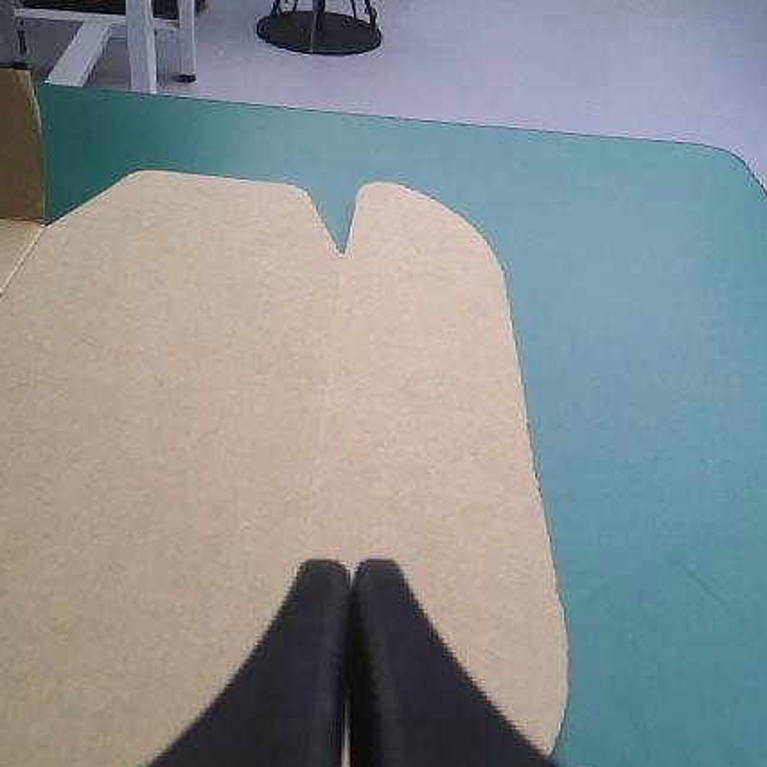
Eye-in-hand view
Query: how far ahead of the gripper tips is the lid seen at (x=182, y=449) along its axis
[A] 0.132 meters
[B] 0.471 meters
[C] 0.249 meters
[D] 0.070 meters
Result: [C] 0.249 meters
Query: How far left/right must the TCP travel to sit in line with the lid seen at (x=182, y=449)?
[A] left by 0.071 meters
[B] right by 0.071 meters
Result: [A] left by 0.071 meters
